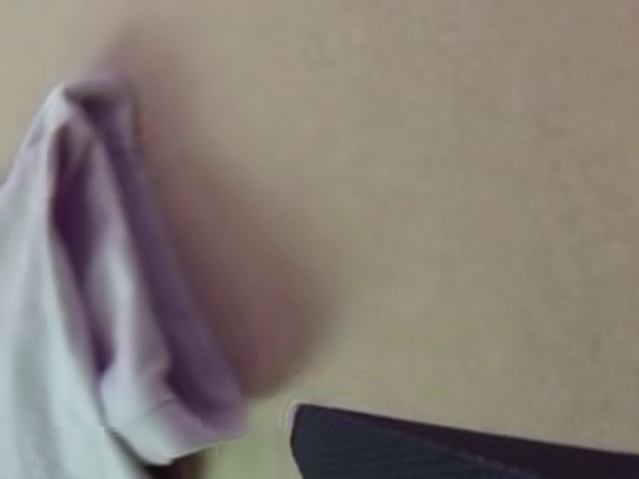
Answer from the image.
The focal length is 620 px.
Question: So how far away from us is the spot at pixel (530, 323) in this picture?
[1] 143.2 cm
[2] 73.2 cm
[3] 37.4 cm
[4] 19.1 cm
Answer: 4

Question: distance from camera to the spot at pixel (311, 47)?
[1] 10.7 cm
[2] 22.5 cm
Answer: 2

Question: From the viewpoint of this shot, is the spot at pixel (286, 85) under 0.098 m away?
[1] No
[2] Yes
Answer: 1

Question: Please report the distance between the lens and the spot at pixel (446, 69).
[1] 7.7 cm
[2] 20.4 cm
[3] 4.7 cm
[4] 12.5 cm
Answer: 2

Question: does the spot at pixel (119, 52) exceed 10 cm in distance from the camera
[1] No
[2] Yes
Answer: 2

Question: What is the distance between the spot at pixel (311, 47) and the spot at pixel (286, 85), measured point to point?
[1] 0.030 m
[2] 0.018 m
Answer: 2

